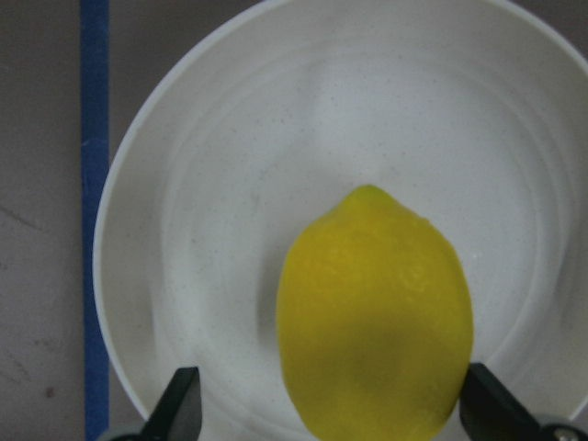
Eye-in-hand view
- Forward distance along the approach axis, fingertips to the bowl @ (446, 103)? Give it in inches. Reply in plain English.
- About 0.5 inches, forward only.
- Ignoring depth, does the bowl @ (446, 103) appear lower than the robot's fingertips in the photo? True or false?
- False.
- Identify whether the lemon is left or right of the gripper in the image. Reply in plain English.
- Pretty sure it's right.
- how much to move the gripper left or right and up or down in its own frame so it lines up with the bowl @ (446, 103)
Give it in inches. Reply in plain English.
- Shift 1.8 inches right and 4.0 inches up.
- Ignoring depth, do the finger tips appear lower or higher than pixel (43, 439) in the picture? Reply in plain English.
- In the picture, the finger tips appear higher than pixel (43, 439).
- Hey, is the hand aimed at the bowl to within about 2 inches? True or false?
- False
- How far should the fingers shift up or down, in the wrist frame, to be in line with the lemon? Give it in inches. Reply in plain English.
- Target offset 1.3 inches up.
